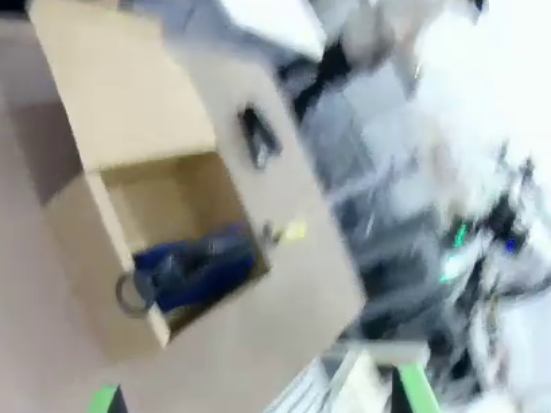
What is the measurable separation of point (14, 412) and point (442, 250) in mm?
2441

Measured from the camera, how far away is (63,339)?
439 mm

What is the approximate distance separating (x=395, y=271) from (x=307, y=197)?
72.85 inches

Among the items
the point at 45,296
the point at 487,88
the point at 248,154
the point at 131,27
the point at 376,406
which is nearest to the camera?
the point at 45,296

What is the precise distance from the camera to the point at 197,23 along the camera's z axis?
2343mm

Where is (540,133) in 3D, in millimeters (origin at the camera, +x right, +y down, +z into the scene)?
(2128, -616, 3523)

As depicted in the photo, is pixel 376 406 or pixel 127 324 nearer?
pixel 127 324

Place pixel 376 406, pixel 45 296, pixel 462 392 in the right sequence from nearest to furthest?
1. pixel 45 296
2. pixel 376 406
3. pixel 462 392

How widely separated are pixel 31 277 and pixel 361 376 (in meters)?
1.15

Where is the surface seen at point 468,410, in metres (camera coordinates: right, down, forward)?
(0.371, 0.381, 0.825)

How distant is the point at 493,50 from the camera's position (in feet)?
11.79

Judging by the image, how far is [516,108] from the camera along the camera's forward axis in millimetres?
3585

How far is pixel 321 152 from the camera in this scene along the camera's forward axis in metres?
3.52

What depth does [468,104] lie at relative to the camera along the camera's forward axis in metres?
3.76

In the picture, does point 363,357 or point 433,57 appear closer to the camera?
point 363,357

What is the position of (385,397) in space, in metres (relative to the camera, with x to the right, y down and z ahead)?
(0.358, 0.602, 1.451)

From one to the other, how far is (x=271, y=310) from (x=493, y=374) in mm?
2155

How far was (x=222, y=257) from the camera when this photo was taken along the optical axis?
1.774 ft

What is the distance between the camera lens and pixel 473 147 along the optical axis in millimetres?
3782

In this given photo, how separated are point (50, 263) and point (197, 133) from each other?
0.25 metres

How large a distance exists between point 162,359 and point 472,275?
2.34 metres

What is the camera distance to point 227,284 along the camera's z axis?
0.60 m
